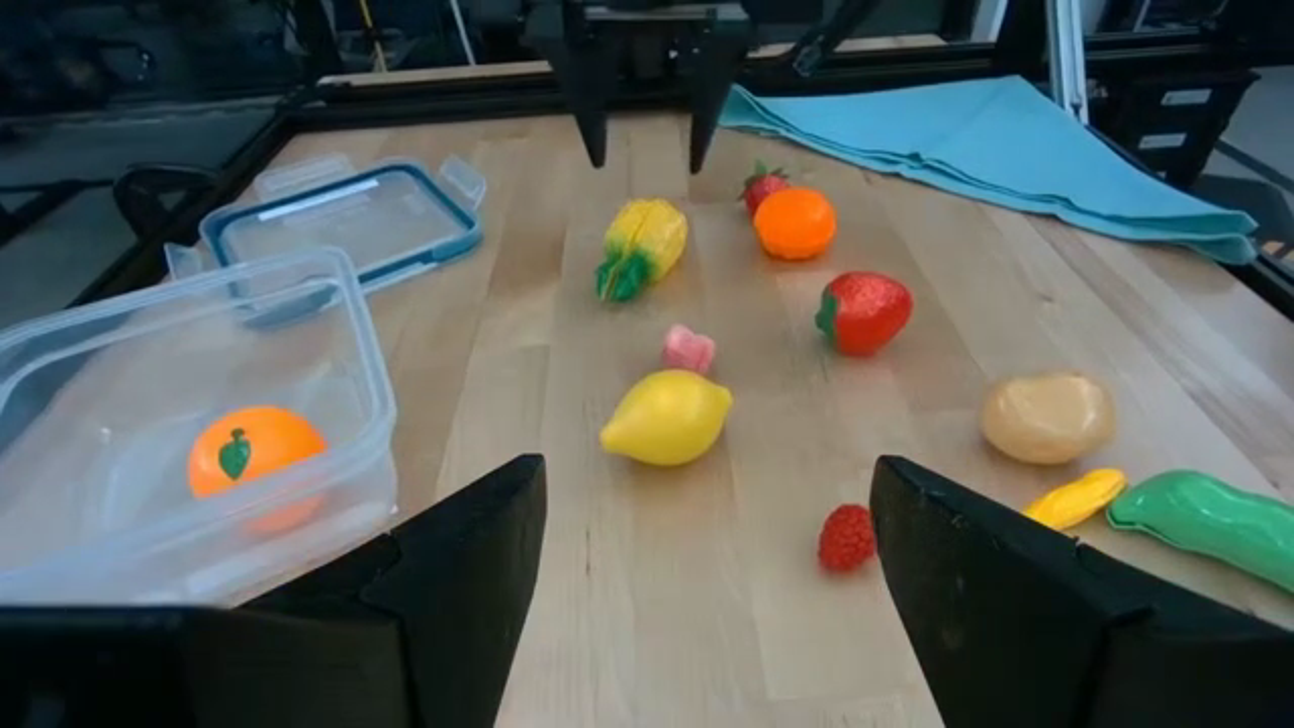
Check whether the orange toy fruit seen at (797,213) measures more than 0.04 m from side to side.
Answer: yep
